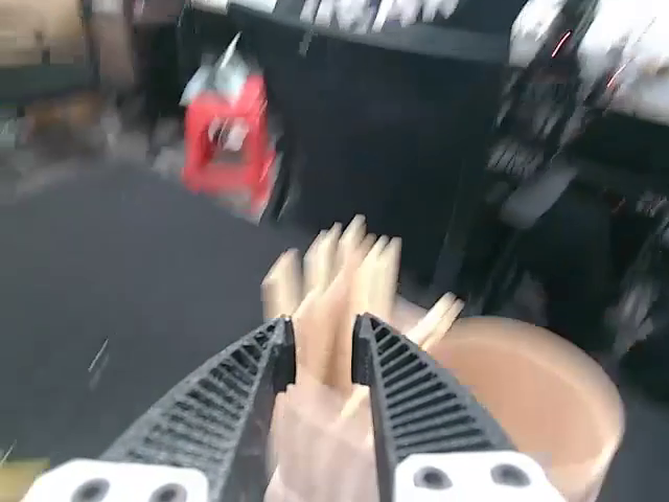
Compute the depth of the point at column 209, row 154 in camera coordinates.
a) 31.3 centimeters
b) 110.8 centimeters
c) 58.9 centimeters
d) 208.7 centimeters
d)
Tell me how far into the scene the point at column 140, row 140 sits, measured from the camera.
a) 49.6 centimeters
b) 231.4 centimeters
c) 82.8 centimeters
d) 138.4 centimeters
b)
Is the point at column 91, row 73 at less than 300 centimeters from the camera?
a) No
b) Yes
b)
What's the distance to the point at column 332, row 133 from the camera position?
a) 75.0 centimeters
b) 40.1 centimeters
a)
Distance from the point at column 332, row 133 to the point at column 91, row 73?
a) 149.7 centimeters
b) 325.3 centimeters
a)
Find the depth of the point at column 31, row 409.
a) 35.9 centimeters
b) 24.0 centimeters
a)
